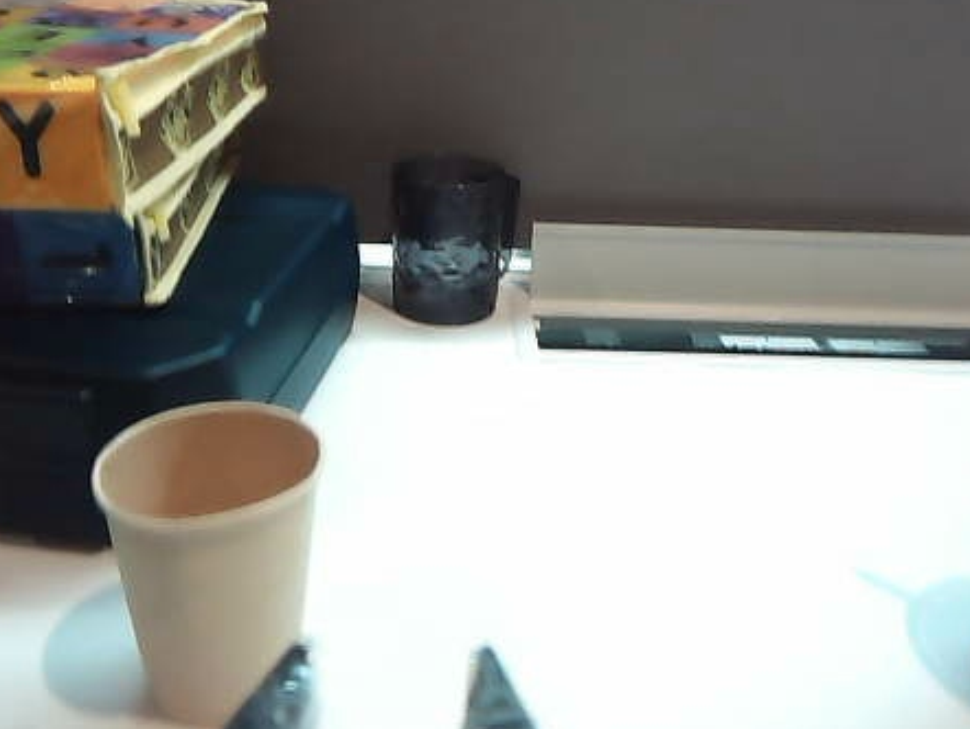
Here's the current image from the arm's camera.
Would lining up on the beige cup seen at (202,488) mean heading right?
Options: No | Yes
No
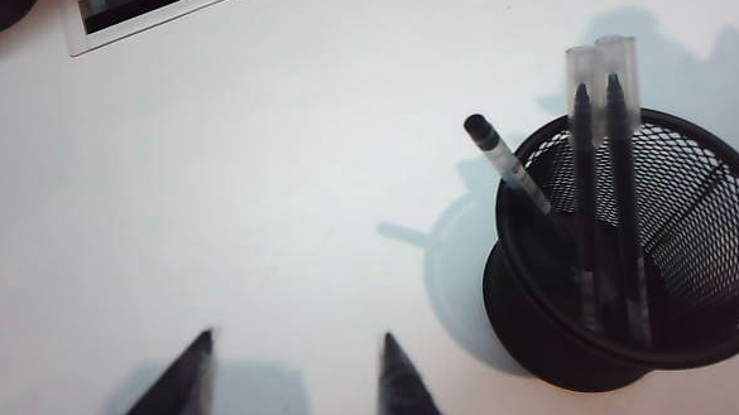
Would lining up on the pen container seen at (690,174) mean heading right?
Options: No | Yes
Yes
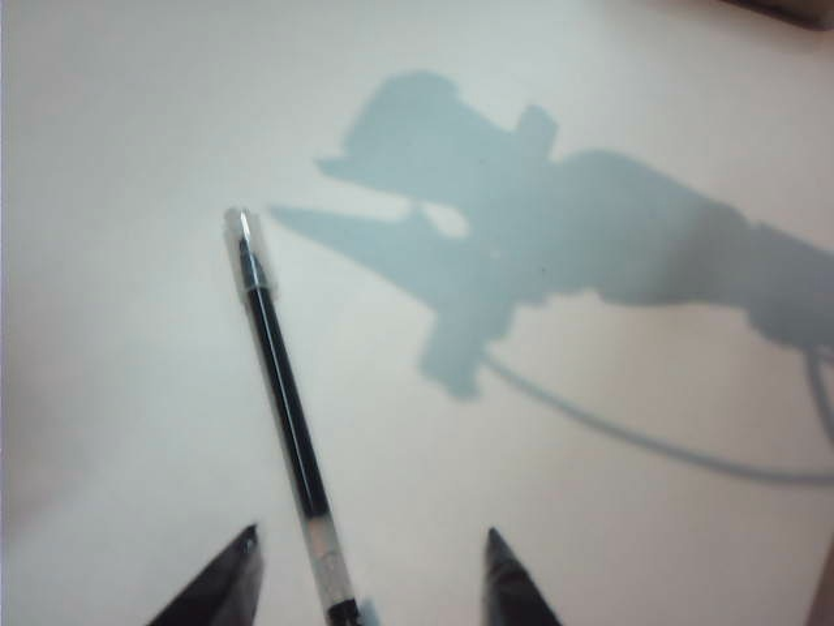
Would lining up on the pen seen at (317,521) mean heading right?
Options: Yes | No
No
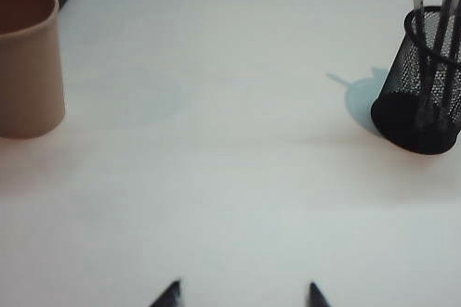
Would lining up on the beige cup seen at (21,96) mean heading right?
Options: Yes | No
No
